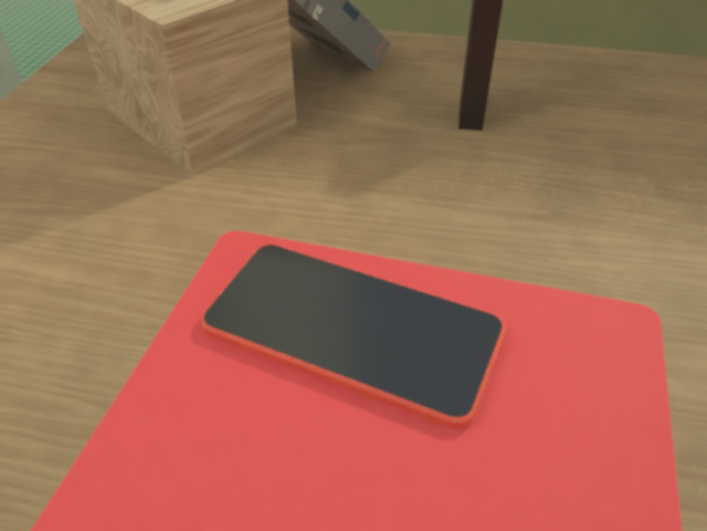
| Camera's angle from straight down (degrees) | 46 deg |
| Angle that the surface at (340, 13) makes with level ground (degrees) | 90 deg |
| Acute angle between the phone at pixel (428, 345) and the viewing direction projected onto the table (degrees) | 65 deg |
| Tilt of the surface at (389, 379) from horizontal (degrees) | 0 deg |
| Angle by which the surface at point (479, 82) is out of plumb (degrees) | 0 deg |
